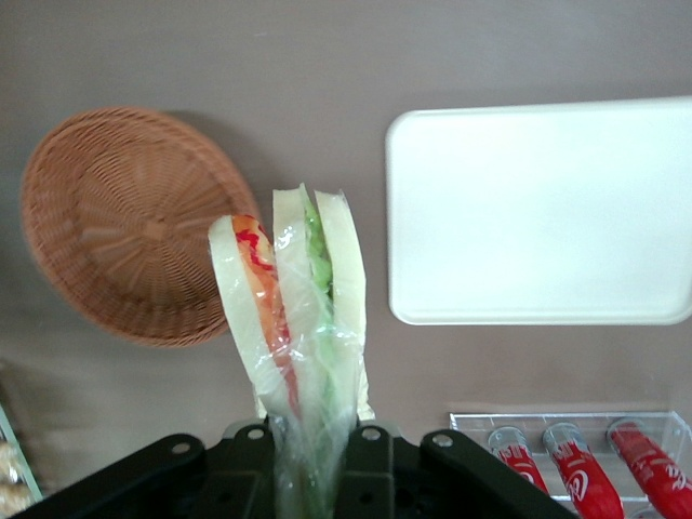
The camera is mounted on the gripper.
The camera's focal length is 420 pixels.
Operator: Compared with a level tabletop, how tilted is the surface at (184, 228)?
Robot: 1 deg
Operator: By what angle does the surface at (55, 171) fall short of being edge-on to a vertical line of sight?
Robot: 31 deg
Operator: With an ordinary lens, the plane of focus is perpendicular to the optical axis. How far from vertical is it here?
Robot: 68 deg
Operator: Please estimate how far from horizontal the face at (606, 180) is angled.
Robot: 1 deg
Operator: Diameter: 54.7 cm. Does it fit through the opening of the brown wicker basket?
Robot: No
